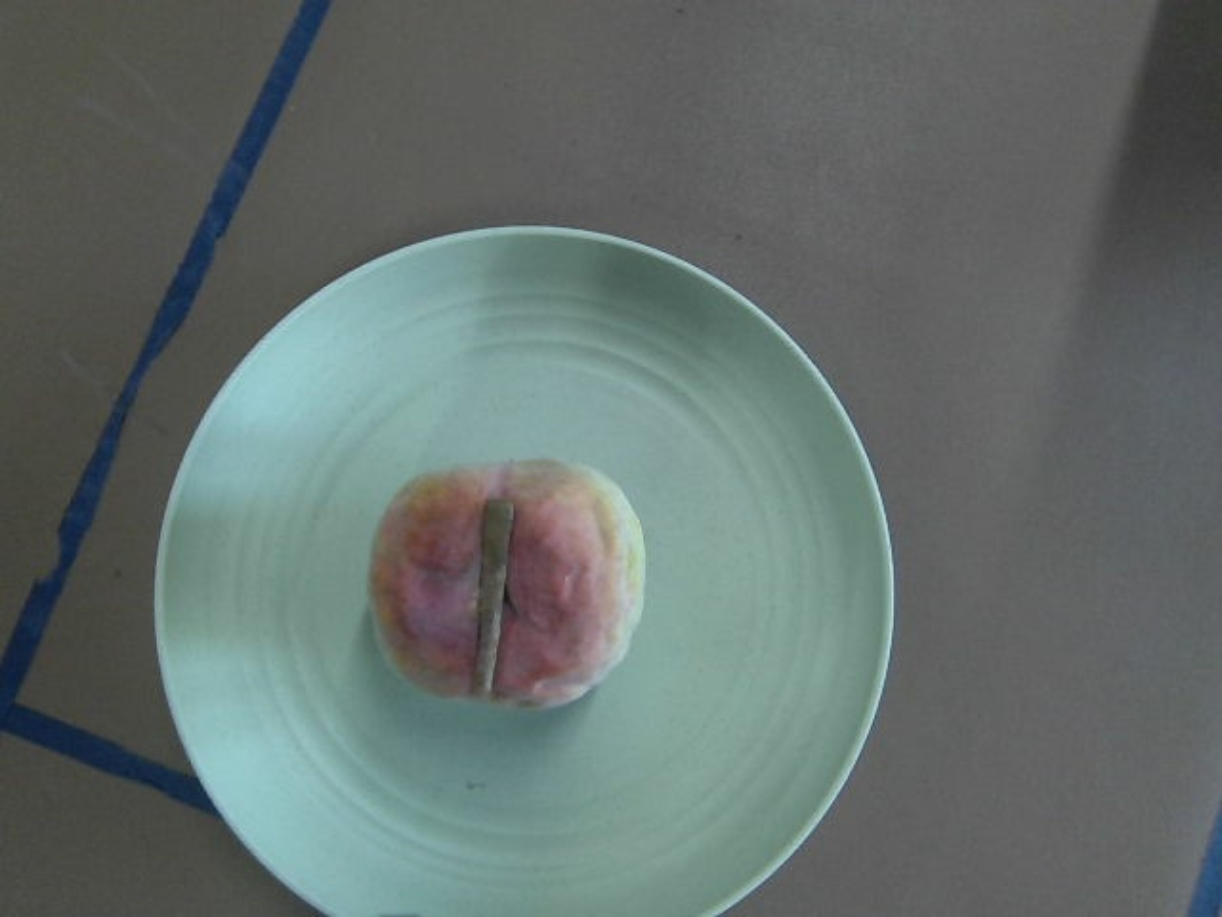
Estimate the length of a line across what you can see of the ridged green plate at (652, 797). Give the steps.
True size ≈ 22.8 cm
Edges: (157, 572), (890, 572)
Size in the image = 890 − 157 = 733 px
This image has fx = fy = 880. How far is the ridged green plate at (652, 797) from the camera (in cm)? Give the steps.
Depth = focal length × true size / size in the image = 880 × 22.8 / 733 = 27.4 cm
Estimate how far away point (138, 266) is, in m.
0.31
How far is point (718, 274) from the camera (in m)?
0.31
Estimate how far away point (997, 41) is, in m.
0.32
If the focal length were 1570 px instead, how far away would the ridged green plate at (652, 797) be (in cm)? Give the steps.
Depth = focal length × true size / size in the image = 1570 × 22.8 / 733 = 48.8 cm
